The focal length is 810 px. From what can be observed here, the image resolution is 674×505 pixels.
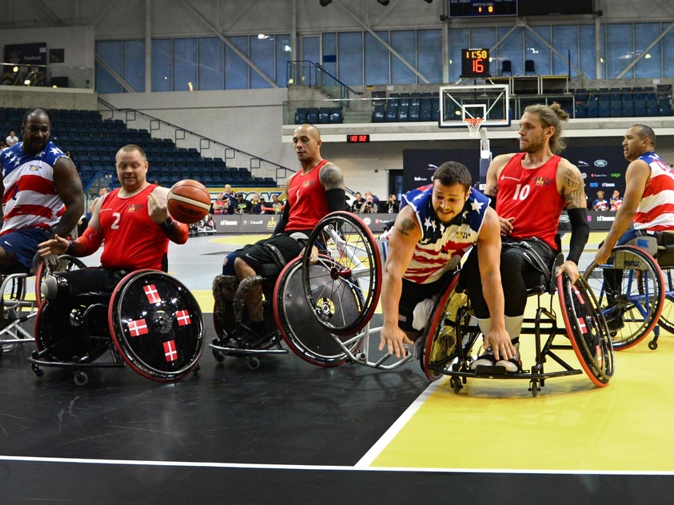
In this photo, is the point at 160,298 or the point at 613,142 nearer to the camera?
the point at 160,298

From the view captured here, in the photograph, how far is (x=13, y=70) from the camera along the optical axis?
28.0 metres

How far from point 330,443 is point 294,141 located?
261 cm

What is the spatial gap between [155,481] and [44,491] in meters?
0.38

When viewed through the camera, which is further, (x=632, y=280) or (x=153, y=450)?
(x=632, y=280)

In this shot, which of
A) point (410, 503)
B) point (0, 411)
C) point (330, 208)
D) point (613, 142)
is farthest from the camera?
point (613, 142)

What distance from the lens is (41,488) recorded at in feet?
9.46

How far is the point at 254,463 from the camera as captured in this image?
124 inches

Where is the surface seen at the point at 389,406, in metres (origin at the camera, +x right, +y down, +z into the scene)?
(0.26, 0.77, 4.07)

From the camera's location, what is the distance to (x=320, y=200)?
5.32m

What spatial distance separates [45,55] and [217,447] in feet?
101

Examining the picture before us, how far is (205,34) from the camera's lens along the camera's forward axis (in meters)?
30.4

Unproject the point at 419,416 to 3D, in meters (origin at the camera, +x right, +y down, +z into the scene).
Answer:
(0.39, 0.78, 3.84)

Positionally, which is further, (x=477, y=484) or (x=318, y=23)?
(x=318, y=23)

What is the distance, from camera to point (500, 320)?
3997 millimetres

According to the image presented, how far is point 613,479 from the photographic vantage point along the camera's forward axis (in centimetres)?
286

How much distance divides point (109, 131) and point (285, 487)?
2805 cm

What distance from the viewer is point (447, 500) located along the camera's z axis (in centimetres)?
268

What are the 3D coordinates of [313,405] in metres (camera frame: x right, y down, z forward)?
(-0.12, 0.78, 4.13)

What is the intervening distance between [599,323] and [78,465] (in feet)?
9.17

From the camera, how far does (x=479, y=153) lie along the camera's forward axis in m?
27.8

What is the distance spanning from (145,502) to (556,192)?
2.85 m

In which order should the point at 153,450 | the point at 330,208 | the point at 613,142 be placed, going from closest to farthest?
the point at 153,450
the point at 330,208
the point at 613,142
